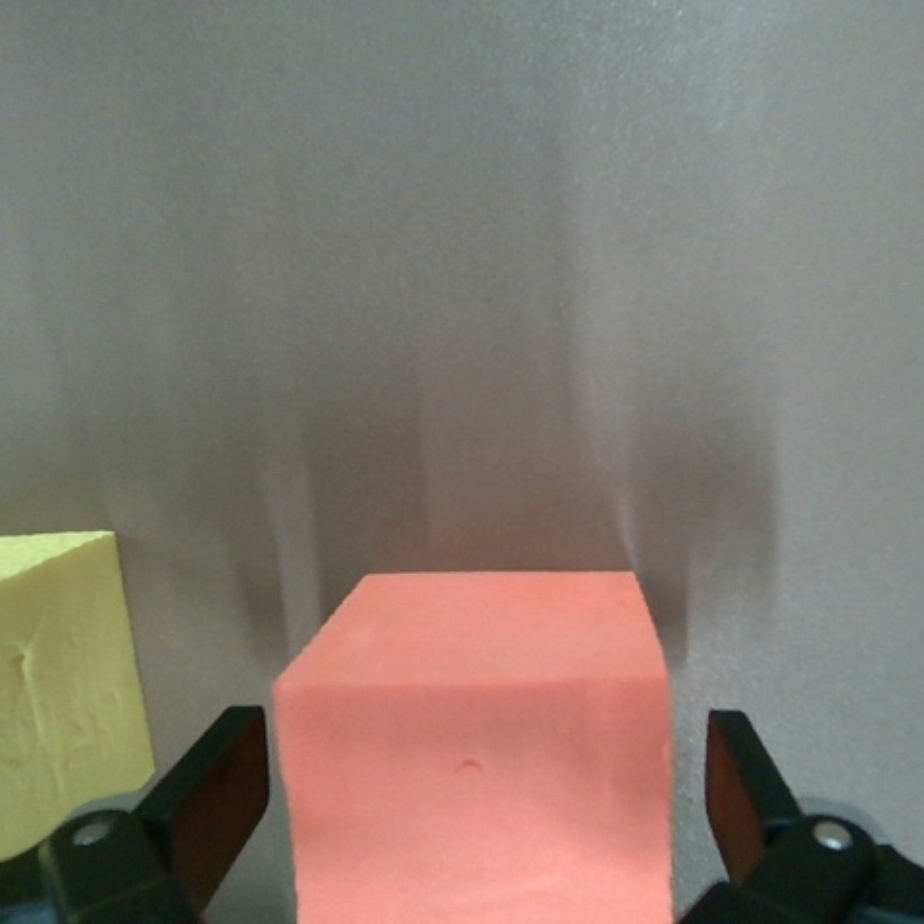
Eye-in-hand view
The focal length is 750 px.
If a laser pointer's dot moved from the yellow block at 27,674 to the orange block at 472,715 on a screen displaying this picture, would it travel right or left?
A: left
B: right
B: right

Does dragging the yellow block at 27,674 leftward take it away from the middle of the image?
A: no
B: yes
B: yes

